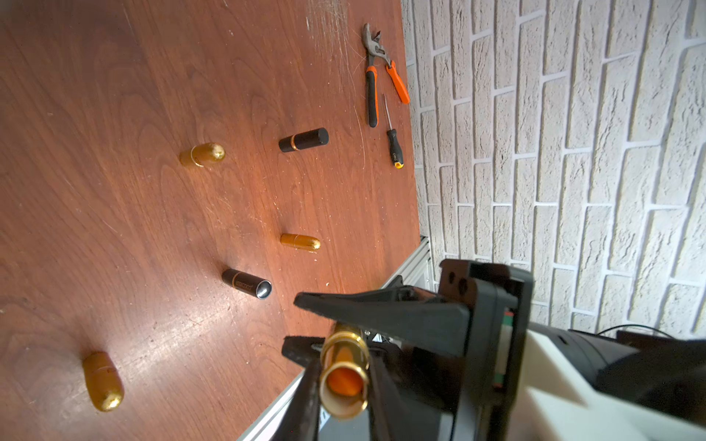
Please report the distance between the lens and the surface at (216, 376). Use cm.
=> 31.2
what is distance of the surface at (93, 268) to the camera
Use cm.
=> 22.2
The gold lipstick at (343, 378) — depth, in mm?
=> 81
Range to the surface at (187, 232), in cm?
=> 27.6
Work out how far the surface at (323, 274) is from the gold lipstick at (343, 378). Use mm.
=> 370
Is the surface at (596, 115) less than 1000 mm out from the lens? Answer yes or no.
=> yes
